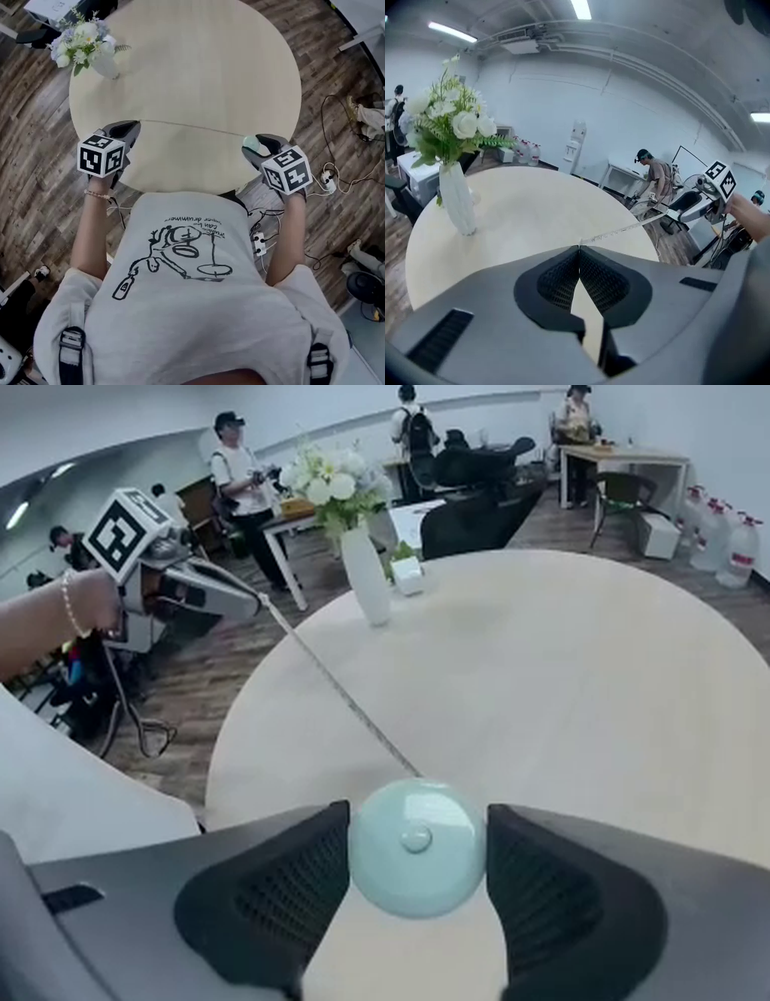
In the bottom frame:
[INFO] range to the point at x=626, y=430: 222.6 cm
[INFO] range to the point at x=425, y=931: 26.0 cm
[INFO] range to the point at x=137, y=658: 276.9 cm
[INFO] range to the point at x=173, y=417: 300.5 cm
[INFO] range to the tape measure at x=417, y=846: 9.9 cm
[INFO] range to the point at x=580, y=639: 46.0 cm
